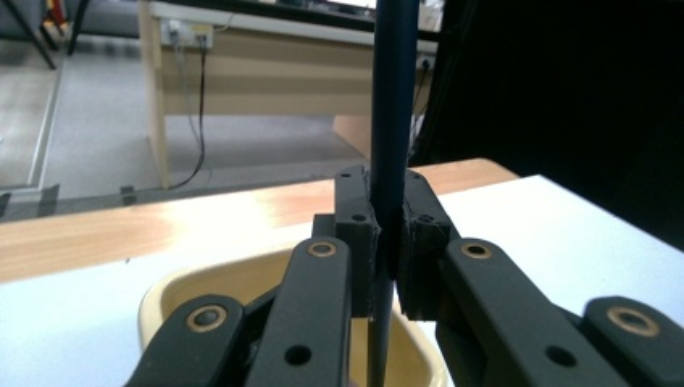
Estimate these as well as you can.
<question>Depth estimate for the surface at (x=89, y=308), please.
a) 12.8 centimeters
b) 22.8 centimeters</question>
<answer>b</answer>
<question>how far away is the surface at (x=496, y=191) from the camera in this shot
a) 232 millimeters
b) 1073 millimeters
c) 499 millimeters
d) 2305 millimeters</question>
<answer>c</answer>
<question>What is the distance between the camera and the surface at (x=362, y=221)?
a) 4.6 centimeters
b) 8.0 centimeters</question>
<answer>b</answer>
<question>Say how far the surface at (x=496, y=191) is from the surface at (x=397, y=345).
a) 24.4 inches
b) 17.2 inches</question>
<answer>b</answer>
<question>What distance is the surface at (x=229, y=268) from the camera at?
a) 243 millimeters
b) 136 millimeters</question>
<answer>b</answer>
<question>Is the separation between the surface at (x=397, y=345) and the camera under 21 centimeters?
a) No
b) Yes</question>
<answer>b</answer>
